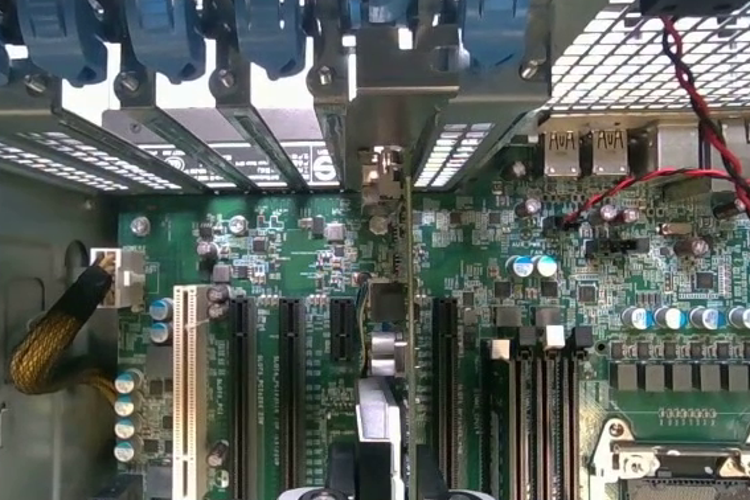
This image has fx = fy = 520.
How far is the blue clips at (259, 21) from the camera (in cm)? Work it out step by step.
Physical size ≈ 1.2 cm
Opposite edges: (236, 24), (301, 17)
Size in the image = √((301 - 236)² + (24 - 17)²) = 65 px
Distance from the camera = focal length × physical size / size in the image = 520 × 1.2 / 65 = 9.6 cm
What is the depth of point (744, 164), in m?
0.177
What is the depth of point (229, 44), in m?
0.105
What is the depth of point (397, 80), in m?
0.101
